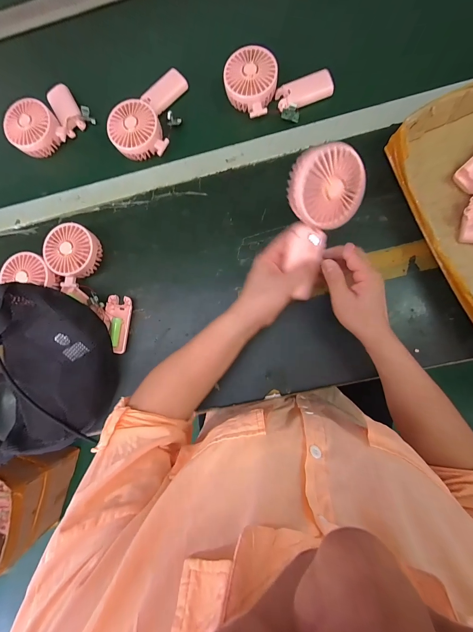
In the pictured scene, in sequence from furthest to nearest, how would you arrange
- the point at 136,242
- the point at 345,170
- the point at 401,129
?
1. the point at 136,242
2. the point at 401,129
3. the point at 345,170

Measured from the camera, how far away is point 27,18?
49.7cm

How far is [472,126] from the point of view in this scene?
0.42m

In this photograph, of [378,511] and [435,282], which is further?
[435,282]

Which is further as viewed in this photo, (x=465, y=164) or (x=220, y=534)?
(x=465, y=164)

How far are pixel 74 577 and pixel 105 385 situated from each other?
286 millimetres

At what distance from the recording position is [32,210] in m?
0.50

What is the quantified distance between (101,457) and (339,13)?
0.73 m

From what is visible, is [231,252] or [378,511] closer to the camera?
[378,511]

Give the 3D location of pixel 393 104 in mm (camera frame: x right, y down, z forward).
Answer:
(251, -337, 427)

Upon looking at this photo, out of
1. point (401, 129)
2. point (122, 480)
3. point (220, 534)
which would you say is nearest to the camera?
point (220, 534)

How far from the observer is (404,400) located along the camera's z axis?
34.2 cm

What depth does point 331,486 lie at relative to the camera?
24.1 cm

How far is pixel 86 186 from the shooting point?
1.617ft

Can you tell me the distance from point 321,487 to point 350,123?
527 mm

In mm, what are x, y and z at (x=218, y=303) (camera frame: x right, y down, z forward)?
(-30, -22, 452)

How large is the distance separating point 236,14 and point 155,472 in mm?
745

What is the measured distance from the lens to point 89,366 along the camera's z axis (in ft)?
1.38

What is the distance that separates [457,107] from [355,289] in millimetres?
335

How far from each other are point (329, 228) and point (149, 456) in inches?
13.31

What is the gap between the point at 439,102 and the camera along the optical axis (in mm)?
378

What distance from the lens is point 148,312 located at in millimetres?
467

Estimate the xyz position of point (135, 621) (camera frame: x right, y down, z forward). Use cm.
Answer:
(-6.1, 18.5, 16.3)
